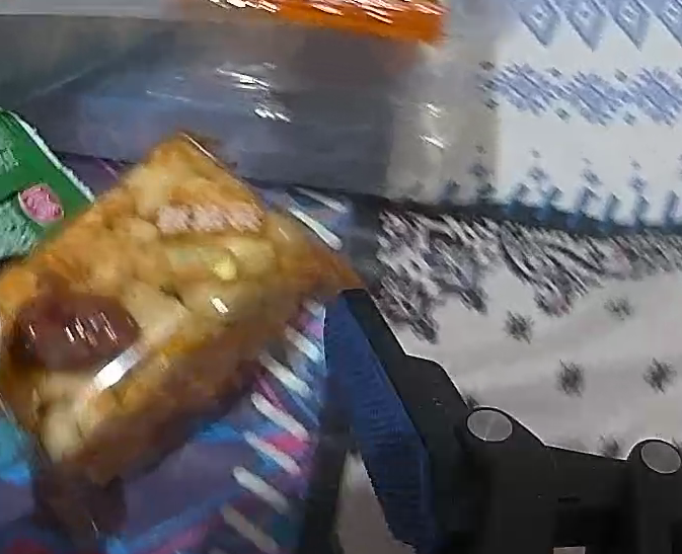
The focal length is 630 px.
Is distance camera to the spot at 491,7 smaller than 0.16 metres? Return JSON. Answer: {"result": true}
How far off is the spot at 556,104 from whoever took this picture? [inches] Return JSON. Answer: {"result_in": 7}
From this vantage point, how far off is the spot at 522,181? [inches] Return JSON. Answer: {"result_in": 7}
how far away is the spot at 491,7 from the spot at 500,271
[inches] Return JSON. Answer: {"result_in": 3}
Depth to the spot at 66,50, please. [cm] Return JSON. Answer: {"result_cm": 13}
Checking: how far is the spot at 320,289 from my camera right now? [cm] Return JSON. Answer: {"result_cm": 14}
